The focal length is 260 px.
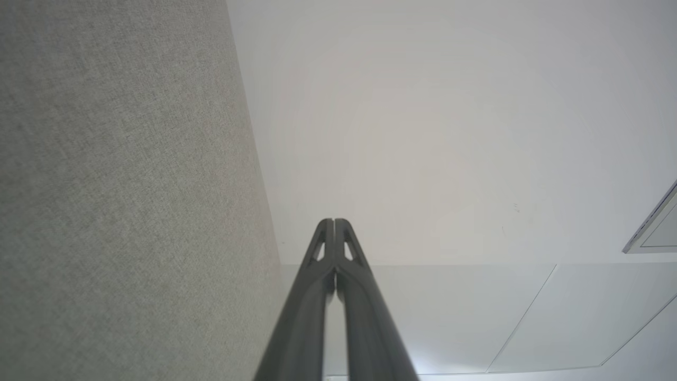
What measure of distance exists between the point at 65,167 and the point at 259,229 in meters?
0.280

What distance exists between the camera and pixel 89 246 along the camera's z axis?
13.6 centimetres

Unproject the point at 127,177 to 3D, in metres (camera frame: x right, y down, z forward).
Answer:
(-0.133, -0.004, 0.161)

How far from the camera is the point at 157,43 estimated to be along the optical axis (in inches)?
7.41

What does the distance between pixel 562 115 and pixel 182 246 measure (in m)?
0.564

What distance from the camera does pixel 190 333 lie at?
0.715 ft

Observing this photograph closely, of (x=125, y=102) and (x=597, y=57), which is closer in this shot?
(x=125, y=102)

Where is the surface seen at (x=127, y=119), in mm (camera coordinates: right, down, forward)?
(-133, -41, 161)

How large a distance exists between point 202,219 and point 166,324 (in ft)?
0.288

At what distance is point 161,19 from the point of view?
0.192 meters

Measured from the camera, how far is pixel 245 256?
33.1 cm

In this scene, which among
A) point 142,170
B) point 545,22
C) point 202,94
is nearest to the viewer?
point 142,170

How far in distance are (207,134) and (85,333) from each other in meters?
0.179

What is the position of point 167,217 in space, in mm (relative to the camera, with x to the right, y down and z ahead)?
(-129, 26, 196)

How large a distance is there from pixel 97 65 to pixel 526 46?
504 millimetres

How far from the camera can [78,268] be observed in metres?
0.130

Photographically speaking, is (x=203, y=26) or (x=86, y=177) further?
(x=203, y=26)

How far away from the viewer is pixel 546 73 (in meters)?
0.387

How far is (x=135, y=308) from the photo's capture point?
165 mm

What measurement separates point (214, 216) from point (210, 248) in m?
0.031

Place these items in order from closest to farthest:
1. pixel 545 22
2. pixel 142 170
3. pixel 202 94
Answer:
1. pixel 142 170
2. pixel 202 94
3. pixel 545 22

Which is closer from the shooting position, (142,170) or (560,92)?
(142,170)

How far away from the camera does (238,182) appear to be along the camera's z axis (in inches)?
12.62
